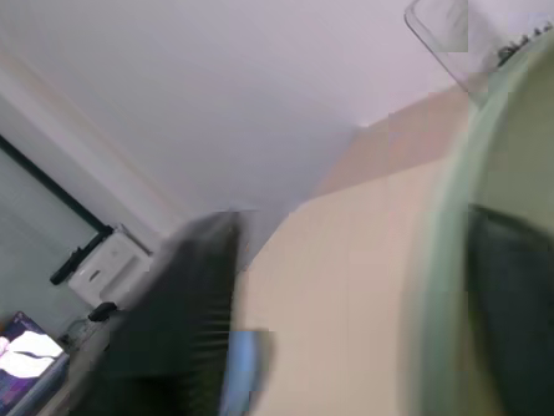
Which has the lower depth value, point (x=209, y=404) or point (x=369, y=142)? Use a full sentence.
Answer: From the camera's viewpoint, the closer of point (x=209, y=404) and point (x=369, y=142) is point (x=209, y=404).
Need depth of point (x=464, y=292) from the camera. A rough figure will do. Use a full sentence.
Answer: Point (x=464, y=292) lies at roughly 0.09 meters from the camera.
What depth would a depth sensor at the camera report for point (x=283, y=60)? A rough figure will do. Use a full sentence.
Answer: The camera sees point (x=283, y=60) at a depth of 0.90 meters.
